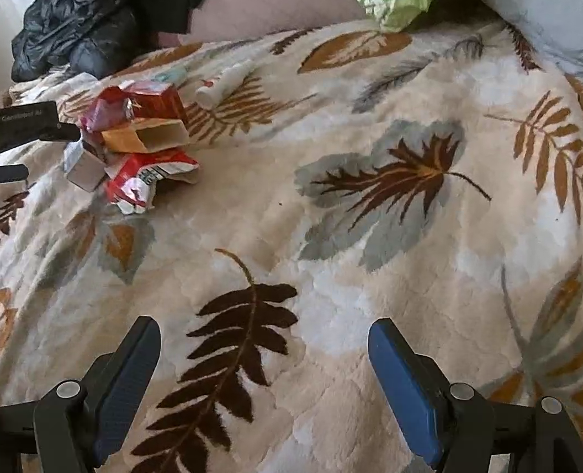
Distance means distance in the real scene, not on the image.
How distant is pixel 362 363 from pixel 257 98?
29.7 centimetres

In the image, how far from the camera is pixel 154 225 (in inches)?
10.24

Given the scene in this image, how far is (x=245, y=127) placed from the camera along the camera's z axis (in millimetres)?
320

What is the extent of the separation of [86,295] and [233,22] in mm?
519

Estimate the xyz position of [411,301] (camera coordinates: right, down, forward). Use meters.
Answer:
(0.066, 0.035, 0.175)

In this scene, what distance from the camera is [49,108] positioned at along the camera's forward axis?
0.207 m

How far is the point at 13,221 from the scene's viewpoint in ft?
1.006

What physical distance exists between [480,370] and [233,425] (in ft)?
0.420

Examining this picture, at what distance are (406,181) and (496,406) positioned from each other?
0.605 feet

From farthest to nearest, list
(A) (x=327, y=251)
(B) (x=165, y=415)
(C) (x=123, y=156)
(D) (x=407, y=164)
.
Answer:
1. (C) (x=123, y=156)
2. (D) (x=407, y=164)
3. (A) (x=327, y=251)
4. (B) (x=165, y=415)

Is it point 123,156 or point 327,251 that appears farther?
point 123,156

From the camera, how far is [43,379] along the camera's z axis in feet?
0.586

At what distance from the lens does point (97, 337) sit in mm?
196

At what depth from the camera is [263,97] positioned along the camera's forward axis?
0.350m

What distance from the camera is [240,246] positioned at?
0.225 meters

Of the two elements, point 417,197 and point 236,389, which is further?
point 417,197

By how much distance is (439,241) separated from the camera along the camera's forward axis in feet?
0.642

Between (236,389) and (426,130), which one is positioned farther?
(426,130)

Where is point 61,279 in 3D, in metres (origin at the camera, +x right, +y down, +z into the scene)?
(-0.196, 0.039, 0.240)

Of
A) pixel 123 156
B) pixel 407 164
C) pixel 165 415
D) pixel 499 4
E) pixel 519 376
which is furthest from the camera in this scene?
pixel 499 4

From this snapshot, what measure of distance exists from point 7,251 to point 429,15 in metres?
0.662

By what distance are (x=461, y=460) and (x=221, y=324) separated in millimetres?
157

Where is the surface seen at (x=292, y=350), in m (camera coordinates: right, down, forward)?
(0.001, 0.060, 0.172)
